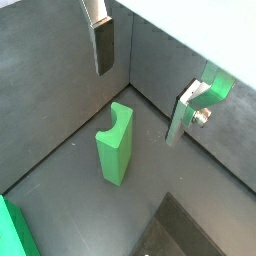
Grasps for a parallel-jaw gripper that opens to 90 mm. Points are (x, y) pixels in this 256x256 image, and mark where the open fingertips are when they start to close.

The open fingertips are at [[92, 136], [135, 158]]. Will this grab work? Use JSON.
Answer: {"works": true}

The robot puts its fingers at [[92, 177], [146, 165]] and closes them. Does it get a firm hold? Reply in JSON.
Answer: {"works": false, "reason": "slips"}

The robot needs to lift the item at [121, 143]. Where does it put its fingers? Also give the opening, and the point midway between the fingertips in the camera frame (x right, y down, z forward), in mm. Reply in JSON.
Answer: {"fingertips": [[90, 149], [139, 137]], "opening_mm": 80, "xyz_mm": [-15, 17, 250]}

